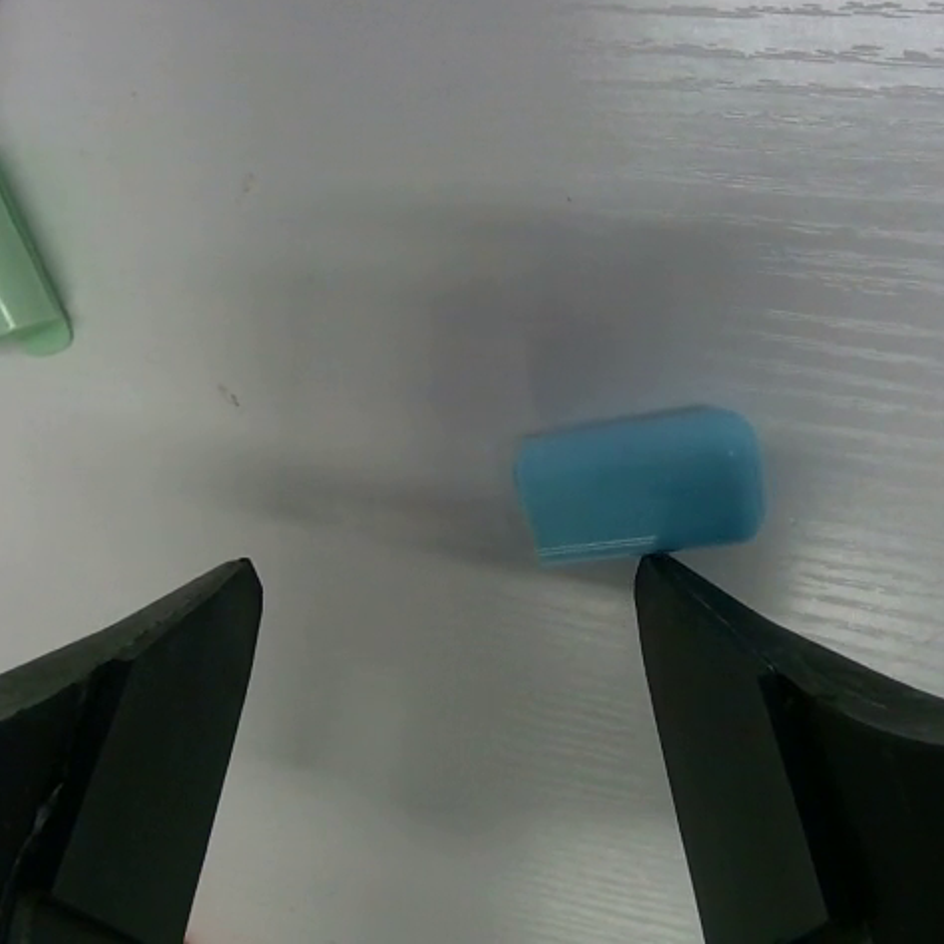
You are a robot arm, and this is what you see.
Input: Determine the axial distance between the fingertips and the blue cap. Reply in plain English.
Output: About 0.8 cm along the axis.
Input: Please check if the fingers are aligned to the blue cap within 2 cm.
Output: No
